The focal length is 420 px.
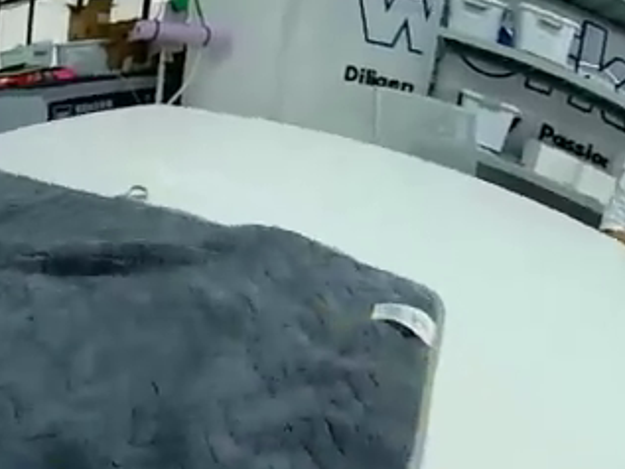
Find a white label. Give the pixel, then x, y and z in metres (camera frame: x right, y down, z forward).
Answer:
[405,320], at (0.073, 0.065, 0.314)

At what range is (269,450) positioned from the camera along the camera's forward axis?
0.570 feet

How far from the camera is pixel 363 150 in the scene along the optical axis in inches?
38.56

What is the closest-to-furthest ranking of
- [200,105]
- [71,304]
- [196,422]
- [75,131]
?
1. [196,422]
2. [71,304]
3. [75,131]
4. [200,105]

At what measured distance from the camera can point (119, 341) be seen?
22.5 centimetres

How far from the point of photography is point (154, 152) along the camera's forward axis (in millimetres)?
661

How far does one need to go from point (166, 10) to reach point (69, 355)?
2.637 metres

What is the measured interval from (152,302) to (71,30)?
9.986 feet

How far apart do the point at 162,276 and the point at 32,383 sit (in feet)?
0.430

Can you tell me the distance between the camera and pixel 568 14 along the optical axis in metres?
2.128

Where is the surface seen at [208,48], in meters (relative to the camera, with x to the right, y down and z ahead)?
(-0.720, -1.393, 2.766)

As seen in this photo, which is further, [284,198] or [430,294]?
[284,198]

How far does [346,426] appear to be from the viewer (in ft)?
0.652

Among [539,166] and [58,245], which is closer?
[58,245]

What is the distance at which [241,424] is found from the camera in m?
0.185

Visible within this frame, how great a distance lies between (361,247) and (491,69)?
2.605 meters

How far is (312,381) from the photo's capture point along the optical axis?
0.740 feet

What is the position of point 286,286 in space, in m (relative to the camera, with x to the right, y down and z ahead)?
(-0.019, 0.040, 0.313)
